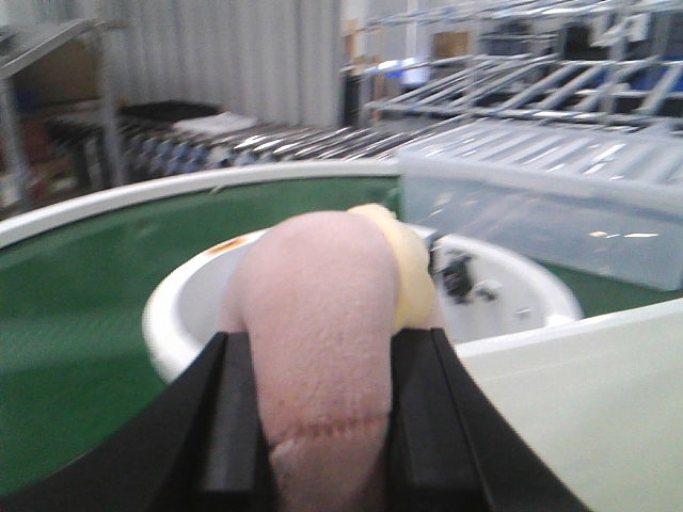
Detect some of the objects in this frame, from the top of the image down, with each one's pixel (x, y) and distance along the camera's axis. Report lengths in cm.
clear plastic container: [599, 203]; 88.8 cm
black plastic object: [458, 283]; 99.0 cm
black plastic object: [201, 446]; 9.3 cm

